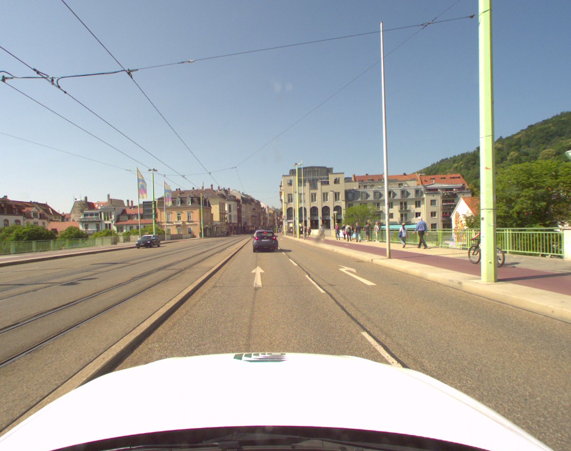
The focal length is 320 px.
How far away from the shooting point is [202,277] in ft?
31.3

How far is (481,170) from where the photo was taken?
814cm

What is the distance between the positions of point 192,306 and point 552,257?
12.3 metres

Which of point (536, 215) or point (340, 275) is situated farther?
point (536, 215)

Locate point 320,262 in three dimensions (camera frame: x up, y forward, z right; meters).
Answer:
(-1.67, 14.72, 1.50)

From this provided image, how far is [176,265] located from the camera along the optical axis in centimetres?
1338

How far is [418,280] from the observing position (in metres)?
9.53

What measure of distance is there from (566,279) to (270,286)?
6.77m

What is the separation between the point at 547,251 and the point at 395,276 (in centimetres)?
614

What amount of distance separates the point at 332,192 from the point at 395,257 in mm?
66403

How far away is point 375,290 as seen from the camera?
7.98 metres

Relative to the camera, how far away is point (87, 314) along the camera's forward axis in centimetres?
535

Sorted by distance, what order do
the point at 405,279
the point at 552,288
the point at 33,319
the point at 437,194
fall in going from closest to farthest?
the point at 33,319 < the point at 552,288 < the point at 405,279 < the point at 437,194

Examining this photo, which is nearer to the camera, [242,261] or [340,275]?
[340,275]

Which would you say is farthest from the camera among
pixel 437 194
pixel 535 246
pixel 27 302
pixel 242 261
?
pixel 437 194

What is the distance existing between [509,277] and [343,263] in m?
6.56

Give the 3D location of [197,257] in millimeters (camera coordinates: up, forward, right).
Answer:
(-1772, 17181, -4944)

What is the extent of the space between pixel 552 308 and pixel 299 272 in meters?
7.05

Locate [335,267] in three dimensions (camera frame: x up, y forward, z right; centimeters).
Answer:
(-166, 1308, 195)

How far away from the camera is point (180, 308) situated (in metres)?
6.11

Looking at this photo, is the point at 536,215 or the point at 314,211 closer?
the point at 536,215

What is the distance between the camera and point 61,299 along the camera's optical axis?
6.60 meters

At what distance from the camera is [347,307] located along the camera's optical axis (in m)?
6.28
